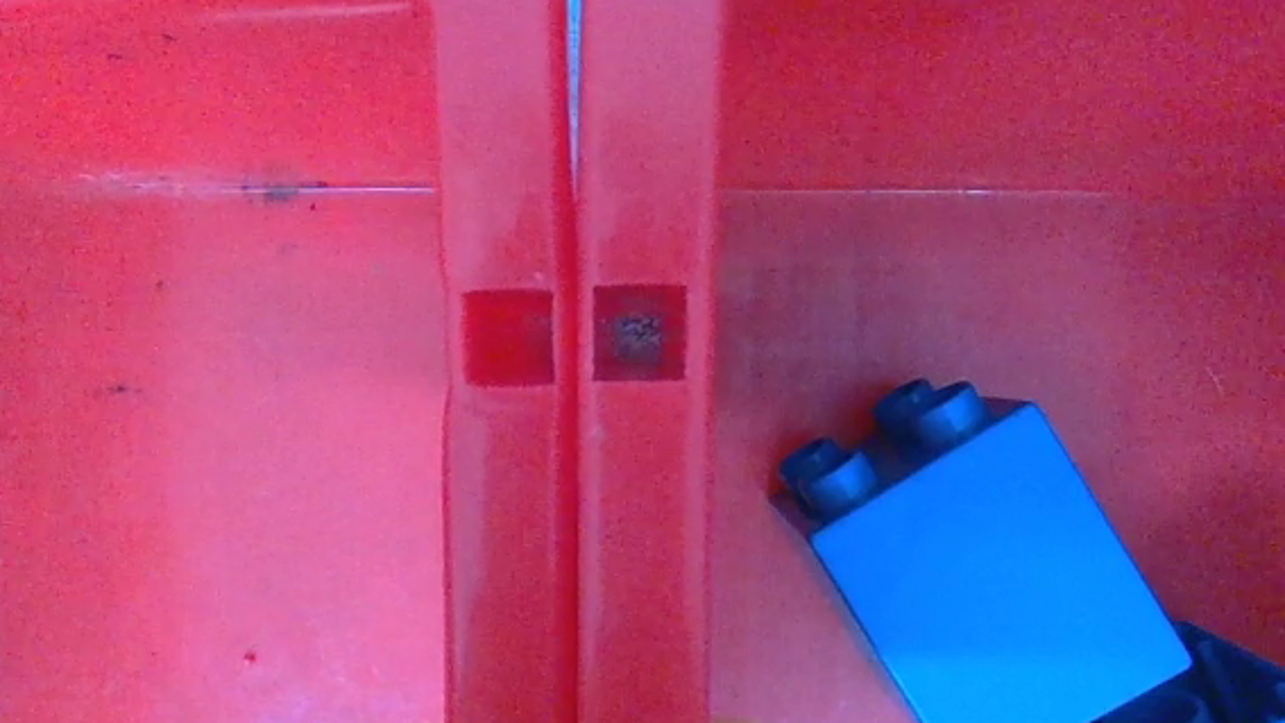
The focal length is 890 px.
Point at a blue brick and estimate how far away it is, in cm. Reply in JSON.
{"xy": [975, 558], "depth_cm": 10.8}
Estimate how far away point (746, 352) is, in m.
0.14
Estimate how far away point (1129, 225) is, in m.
0.13
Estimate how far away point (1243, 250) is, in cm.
13.2
